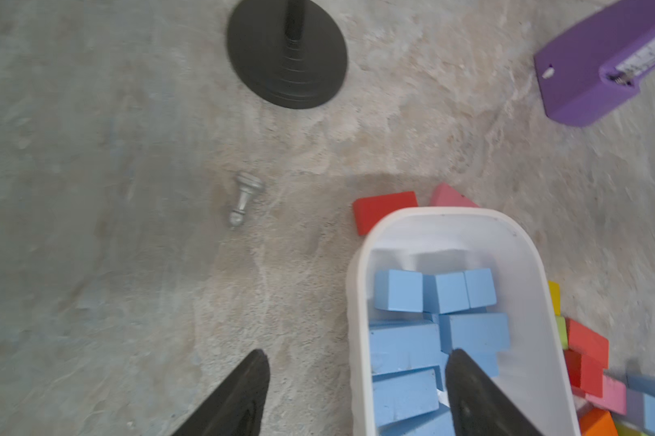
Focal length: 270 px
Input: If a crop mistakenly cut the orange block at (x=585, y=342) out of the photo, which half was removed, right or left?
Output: right
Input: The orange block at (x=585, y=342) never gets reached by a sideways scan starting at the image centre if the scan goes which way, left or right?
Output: left
